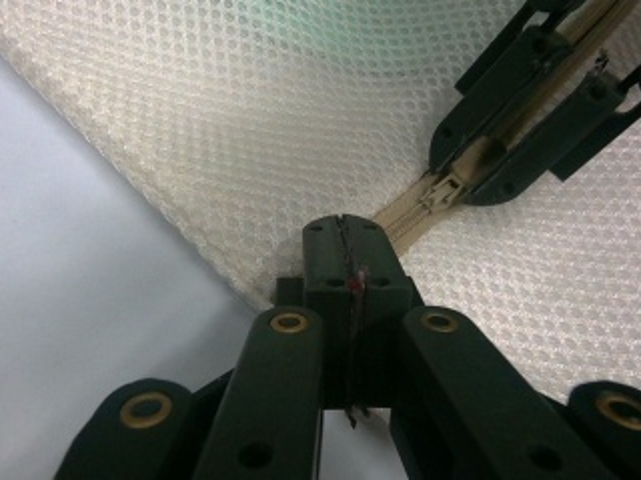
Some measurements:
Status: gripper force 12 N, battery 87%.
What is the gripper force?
The gripper force is 12 N.

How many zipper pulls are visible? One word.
One

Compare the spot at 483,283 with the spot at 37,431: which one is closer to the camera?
The spot at 37,431

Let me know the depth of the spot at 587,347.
11.7cm

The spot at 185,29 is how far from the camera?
13.3cm

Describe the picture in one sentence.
Two dark green robotic grippers are at a beige zipper on a white mesh fabric item lying on a pale surface.

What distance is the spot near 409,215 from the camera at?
12.5cm

